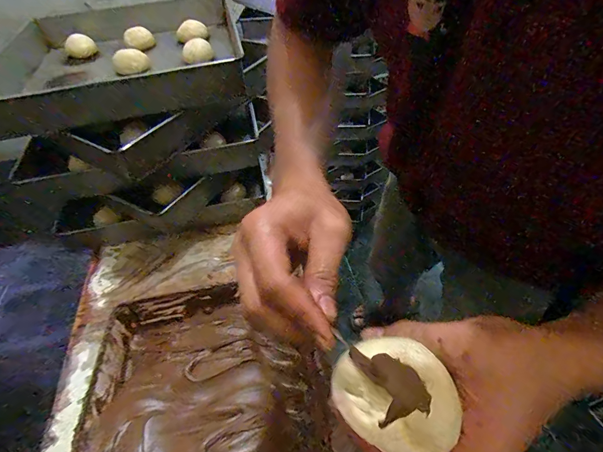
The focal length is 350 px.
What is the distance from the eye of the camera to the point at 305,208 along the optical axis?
0.244m

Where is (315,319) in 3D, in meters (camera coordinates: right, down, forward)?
(0.008, 0.053, 0.198)

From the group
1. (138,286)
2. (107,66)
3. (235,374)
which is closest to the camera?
(235,374)

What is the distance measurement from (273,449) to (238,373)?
0.345ft

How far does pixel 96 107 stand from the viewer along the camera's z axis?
575 mm

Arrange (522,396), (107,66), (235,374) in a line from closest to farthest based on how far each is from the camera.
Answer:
(522,396) < (235,374) < (107,66)

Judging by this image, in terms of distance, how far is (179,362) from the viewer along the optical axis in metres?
0.490

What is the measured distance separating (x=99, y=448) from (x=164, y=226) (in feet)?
1.271

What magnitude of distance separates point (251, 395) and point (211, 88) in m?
0.487

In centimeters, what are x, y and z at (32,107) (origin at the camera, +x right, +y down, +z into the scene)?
(-38.3, -16.9, 49.4)

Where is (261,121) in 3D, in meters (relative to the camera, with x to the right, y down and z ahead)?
(-0.079, -0.207, 0.689)

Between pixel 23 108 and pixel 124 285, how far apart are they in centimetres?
31.9

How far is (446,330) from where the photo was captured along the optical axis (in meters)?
0.209

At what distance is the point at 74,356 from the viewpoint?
53.8cm

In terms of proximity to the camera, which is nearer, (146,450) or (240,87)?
(146,450)

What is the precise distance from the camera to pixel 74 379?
0.515 meters

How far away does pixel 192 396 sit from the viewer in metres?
0.454

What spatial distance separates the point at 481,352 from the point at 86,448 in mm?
444

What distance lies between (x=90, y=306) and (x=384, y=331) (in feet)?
1.875

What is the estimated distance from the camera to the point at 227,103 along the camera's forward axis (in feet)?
2.062

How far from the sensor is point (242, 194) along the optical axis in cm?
71.2

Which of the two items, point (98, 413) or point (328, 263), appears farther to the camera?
point (98, 413)

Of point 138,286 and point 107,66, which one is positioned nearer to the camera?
point 138,286
